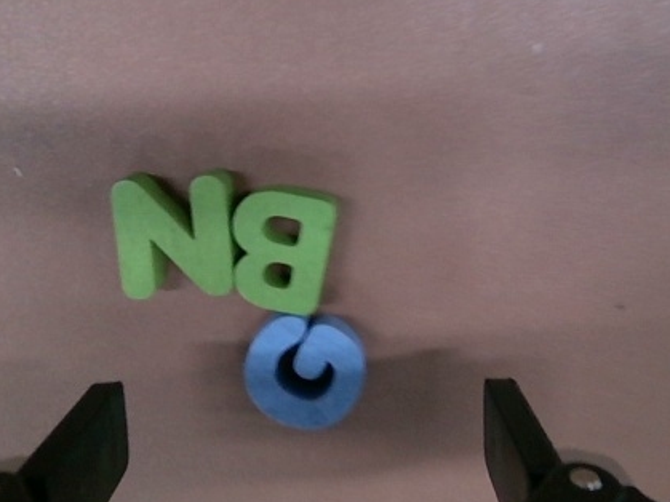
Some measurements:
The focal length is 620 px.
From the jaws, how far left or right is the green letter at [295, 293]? left 0.002 metres
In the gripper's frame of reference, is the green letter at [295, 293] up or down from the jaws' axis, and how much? up 0.028 metres
